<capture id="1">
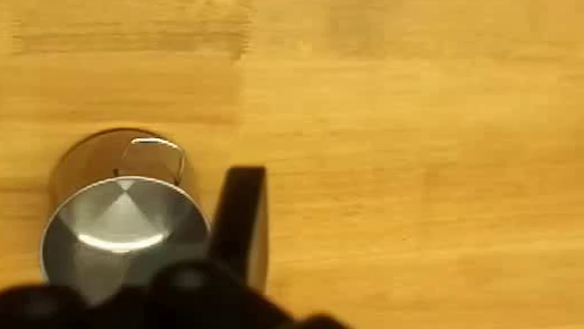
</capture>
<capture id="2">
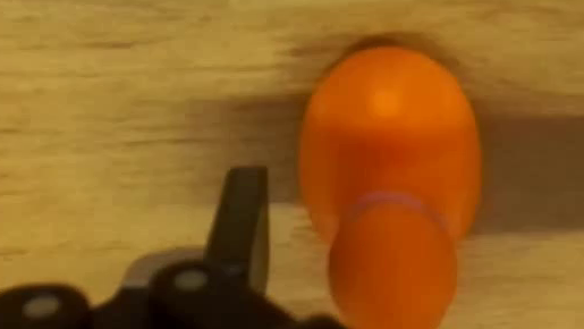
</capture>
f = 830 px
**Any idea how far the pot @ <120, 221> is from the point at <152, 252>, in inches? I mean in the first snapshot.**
Around 1.2 inches, point to point.

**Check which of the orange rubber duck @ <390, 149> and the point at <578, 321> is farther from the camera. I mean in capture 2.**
Looks like the point at <578, 321>.

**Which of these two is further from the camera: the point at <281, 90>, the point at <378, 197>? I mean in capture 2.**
Probably the point at <281, 90>.

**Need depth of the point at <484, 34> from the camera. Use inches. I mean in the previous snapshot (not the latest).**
I'd estimate 20.7 inches.

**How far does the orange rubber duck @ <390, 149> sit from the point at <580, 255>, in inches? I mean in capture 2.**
They're about 2.6 inches apart.

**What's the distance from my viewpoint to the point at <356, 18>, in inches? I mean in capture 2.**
About 6.5 inches.

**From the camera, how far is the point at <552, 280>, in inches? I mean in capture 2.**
Roughly 7.7 inches.

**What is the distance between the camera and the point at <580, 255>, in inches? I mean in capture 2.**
About 7.5 inches from the camera.

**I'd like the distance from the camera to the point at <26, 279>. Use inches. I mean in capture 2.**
The point at <26, 279> sits about 8.3 inches away.

